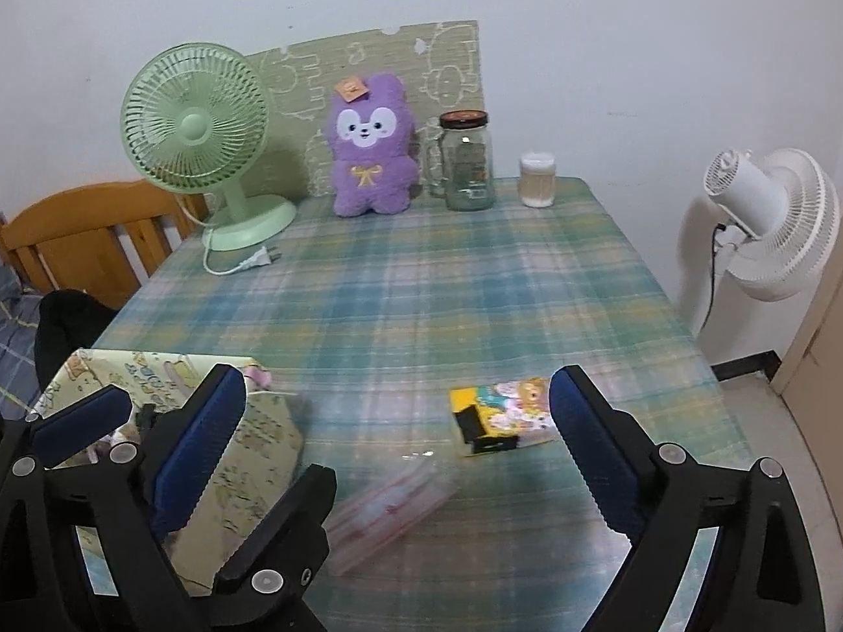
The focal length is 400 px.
[request] To grasp the plush toy, what opening width is needed? Use centimetres.
[reply] 12.0
[request] Would you say the green fan or the plush toy is farther from the camera?
[reply] plush toy
[request] What's the distance between the green fan @ (196,109) and the small packet @ (375,516)? Use centimetres.
[reply] 49.0
